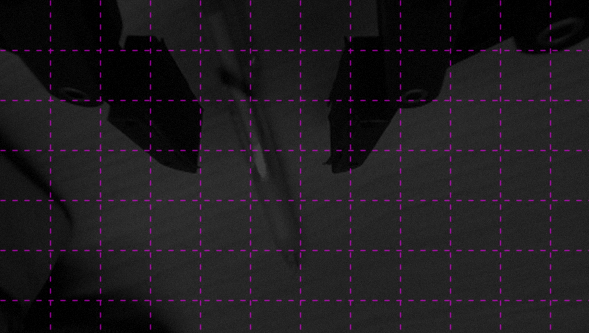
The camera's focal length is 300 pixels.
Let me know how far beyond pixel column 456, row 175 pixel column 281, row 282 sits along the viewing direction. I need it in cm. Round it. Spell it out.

three centimetres

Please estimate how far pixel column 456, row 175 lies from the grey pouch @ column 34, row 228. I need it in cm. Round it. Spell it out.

eighteen centimetres

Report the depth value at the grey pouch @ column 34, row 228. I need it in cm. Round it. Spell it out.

twelve centimetres

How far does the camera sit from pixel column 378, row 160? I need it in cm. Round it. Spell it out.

twelve centimetres

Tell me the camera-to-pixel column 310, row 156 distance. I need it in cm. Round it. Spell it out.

twelve centimetres

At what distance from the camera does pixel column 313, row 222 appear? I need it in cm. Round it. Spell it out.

fourteen centimetres

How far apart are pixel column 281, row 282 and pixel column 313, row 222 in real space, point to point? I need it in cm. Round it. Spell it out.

four centimetres

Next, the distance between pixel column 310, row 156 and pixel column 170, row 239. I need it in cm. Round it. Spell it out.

eight centimetres

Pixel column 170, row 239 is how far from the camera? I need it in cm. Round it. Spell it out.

fourteen centimetres

